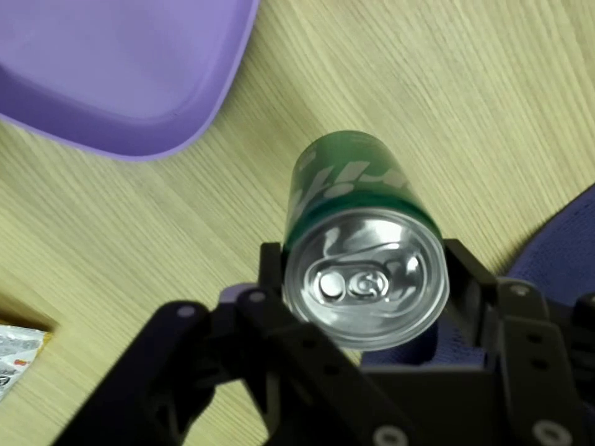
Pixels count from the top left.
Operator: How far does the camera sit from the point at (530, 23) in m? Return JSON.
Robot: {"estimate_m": 0.286}
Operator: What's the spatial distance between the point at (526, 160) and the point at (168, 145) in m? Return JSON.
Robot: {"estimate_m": 0.248}
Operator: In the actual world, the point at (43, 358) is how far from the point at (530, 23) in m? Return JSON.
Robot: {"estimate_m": 0.454}
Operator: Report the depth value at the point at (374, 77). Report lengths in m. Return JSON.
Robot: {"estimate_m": 0.296}
